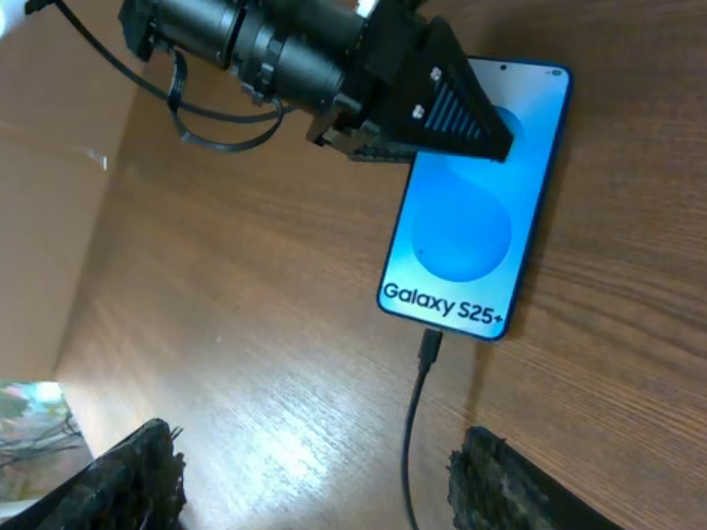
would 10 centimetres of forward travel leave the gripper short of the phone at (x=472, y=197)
Yes.
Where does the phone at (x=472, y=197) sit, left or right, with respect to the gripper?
right
